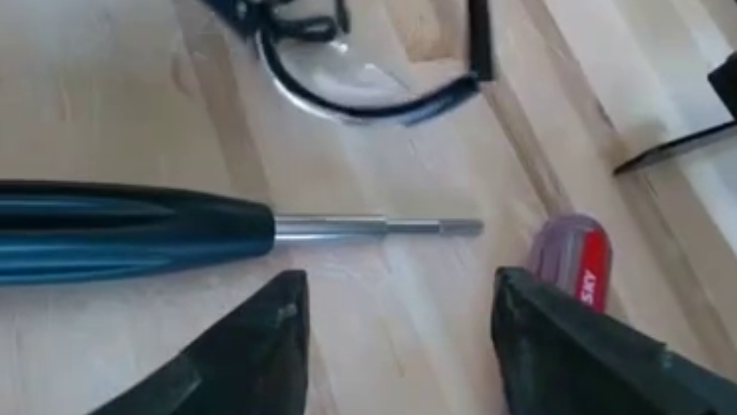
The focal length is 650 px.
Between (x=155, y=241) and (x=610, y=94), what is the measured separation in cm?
22.0

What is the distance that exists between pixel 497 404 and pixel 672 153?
152 millimetres

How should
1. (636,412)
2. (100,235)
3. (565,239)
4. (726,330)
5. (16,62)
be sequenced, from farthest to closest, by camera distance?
(726,330) > (565,239) > (16,62) > (100,235) > (636,412)

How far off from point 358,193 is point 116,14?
0.11 m

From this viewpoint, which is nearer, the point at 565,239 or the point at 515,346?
the point at 515,346

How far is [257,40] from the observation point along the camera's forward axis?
241mm

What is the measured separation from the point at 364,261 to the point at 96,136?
0.10m

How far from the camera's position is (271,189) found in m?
0.22

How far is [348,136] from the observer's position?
239mm

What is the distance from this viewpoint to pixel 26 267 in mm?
160

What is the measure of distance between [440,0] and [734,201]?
16.3 cm

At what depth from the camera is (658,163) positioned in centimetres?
29.3

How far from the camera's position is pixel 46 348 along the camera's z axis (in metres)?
0.17

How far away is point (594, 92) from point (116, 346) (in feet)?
0.75

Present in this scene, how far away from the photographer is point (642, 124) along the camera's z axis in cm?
30.0

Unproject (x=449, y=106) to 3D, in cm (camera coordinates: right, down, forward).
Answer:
(3.3, -4.1, 26.2)

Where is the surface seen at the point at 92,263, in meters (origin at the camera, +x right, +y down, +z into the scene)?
(-0.073, 0.015, 0.167)

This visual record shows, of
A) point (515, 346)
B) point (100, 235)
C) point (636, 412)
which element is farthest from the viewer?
point (100, 235)

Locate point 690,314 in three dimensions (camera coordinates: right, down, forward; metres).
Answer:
(0.129, 0.043, 0.264)

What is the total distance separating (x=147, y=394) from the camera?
0.210ft

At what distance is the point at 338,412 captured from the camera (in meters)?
0.20

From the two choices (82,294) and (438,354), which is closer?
(82,294)
